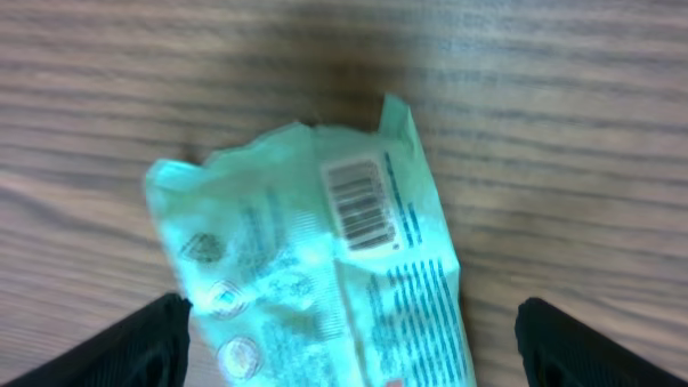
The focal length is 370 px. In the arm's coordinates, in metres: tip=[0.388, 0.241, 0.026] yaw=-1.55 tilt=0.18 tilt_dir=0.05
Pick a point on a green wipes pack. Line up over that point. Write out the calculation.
Green wipes pack: pixel (302, 231)
Where the gripper would land: (361, 290)
Error right in the image ~ -0.017 m
Error up in the image ~ 0.019 m
Image right, in the arm's axes = (cos(yaw), sin(yaw)) = (cos(-1.55), sin(-1.55)) = (0.021, -1.000)
Image up, in the arm's axes = (-sin(yaw), cos(yaw)) = (1.000, 0.021)
Move = error right * image right + error up * image up = -0.017 * (0.021, -1.000) + 0.019 * (1.000, 0.021) = (0.019, 0.017) m
New position = tip + move = (0.388, 0.241) + (0.019, 0.017) = (0.407, 0.258) m
Length of the move = sqrt(0.019**2 + 0.017**2) = 0.025 m
Lined up to begin with (within 0.02 m)? 0.025 >= 0.02, so no
